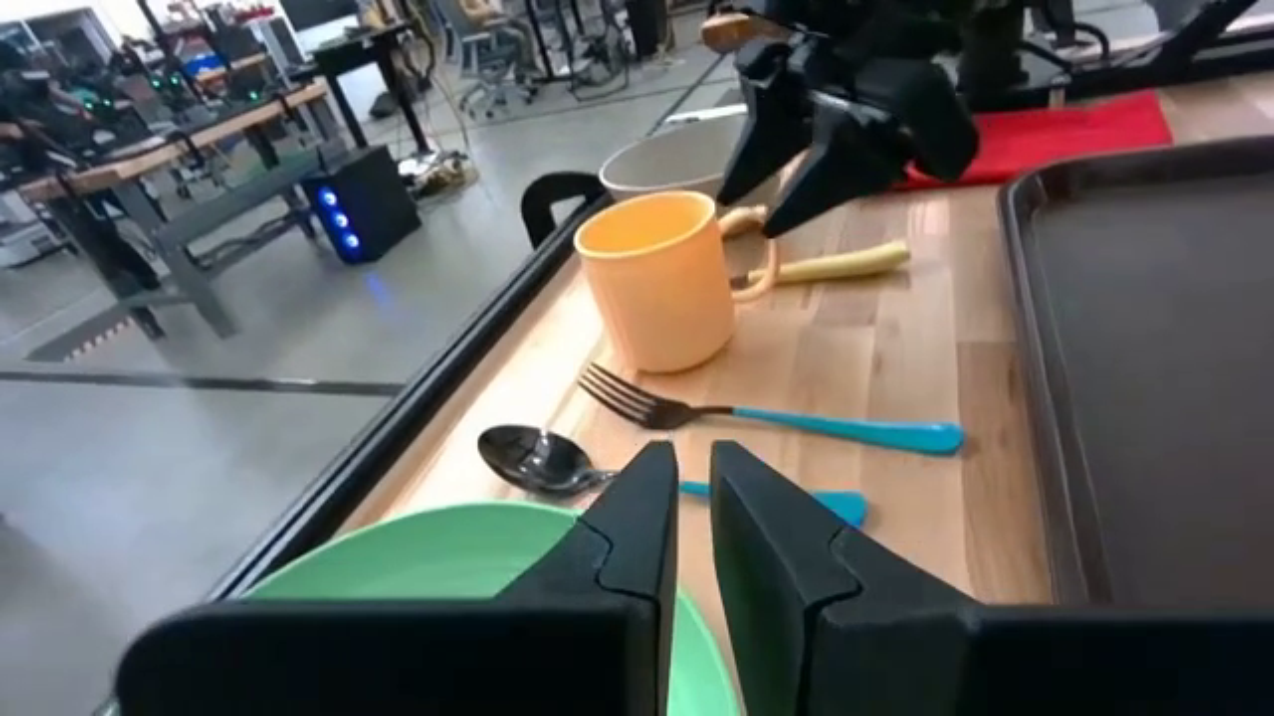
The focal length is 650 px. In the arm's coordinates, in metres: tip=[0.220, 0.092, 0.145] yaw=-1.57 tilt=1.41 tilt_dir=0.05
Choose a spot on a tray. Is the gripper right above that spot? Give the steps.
Tray: at (1139, 229)
Spot straight below the gripper: below the image
Gap right in the image ≈ 0.270 m
Gap up in the image ≈ 0.298 m
Image right, in the arm's axes = (cos(yaw), sin(yaw)) = (cos(-1.57), sin(-1.57)) = (0.001, -1.000)
Image up, in the arm's axes = (-sin(yaw), cos(yaw)) = (1.000, 0.001)
Move = gap right × image right + gap up × image up = 0.270 × (0.001, -1.000) + 0.298 × (1.000, 0.001) = (0.298, -0.270) m
New position = tip + move = (0.220, 0.092) + (0.298, -0.270) = (0.518, -0.178) m
Length of the move = √(0.298² + (-0.270)²) = 0.402 m
Lined up (within 0.02 m)? 0.402 ≥ 0.02, so no
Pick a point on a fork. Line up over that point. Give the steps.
Fork: at (936, 438)
Spot straight below the gripper: below the image
Gap right in the image ≈ 0.091 m
Gap up in the image ≈ 0.153 m
Image right, in the arm's axes = (cos(yaw), sin(yaw)) = (cos(-1.57), sin(-1.57)) = (0.001, -1.000)
Image up, in the arm's axes = (-sin(yaw), cos(yaw)) = (1.000, 0.001)
Move = gap right × image right + gap up × image up = 0.091 × (0.001, -1.000) + 0.153 × (1.000, 0.001) = (0.153, -0.091) m
New position = tip + move = (0.220, 0.092) + (0.153, -0.091) = (0.373, 0.001) m
Length of the move = √(0.153² + (-0.091)²) = 0.178 m
Already lined up (within 0.02 m)? 0.178 ≥ 0.02, so no
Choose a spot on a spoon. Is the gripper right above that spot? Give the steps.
Spoon: at (542, 464)
Spot straight below the gripper: below the image
Gap right in the image ≈ -0.097 m
Gap up in the image ≈ 0.176 m
Image right, in the arm's axes = (cos(yaw), sin(yaw)) = (cos(-1.57), sin(-1.57)) = (0.001, -1.000)
Image up, in the arm's axes = (-sin(yaw), cos(yaw)) = (1.000, 0.001)
Move = gap right × image right + gap up × image up = -0.097 × (0.001, -1.000) + 0.176 × (1.000, 0.001) = (0.176, 0.097) m
New position = tip + move = (0.220, 0.092) + (0.176, 0.097) = (0.396, 0.189) m
Length of the move = √(0.176² + 0.097²) = 0.201 m
Lined up (within 0.02 m)? 0.201 ≥ 0.02, so no
